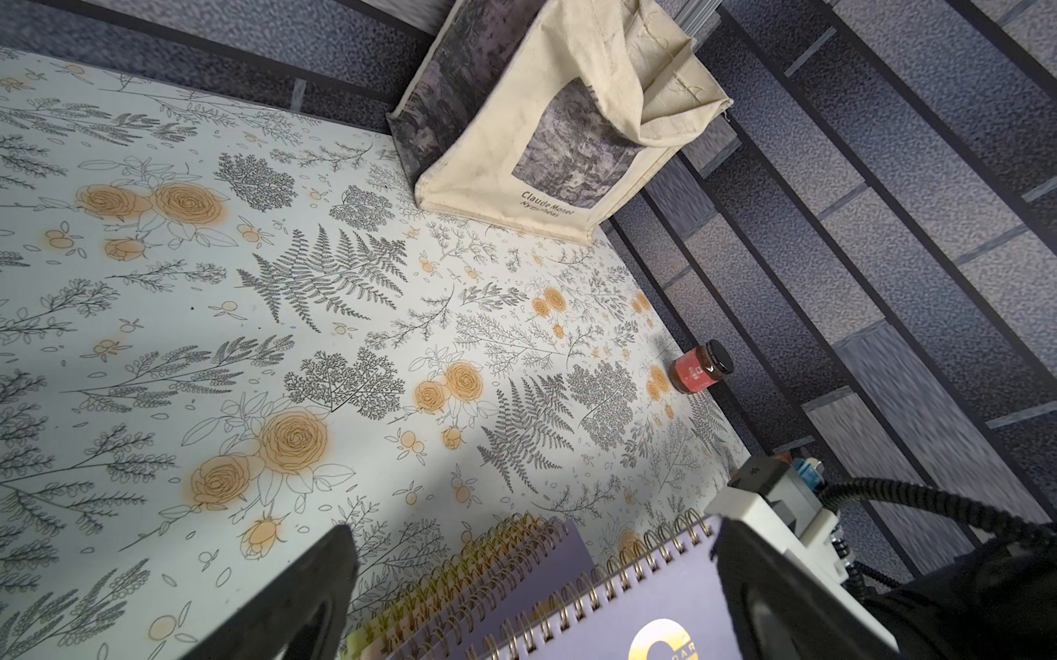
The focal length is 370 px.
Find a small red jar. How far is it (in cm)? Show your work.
Location: (699, 369)
Opposite edges: (673, 383), (727, 353)
Span in pixels = √((727 − 673)² + (383 − 353)²) = 62 px
Real span ≈ 9.4 cm
Distance from the camera = focal length × real span / span in pixels = 370 × 9.4 / 62 = 56.1 cm
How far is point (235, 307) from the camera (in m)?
0.270
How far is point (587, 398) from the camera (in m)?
0.470
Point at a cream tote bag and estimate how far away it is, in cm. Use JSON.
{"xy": [559, 94], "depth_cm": 43.6}
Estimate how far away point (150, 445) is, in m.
0.207
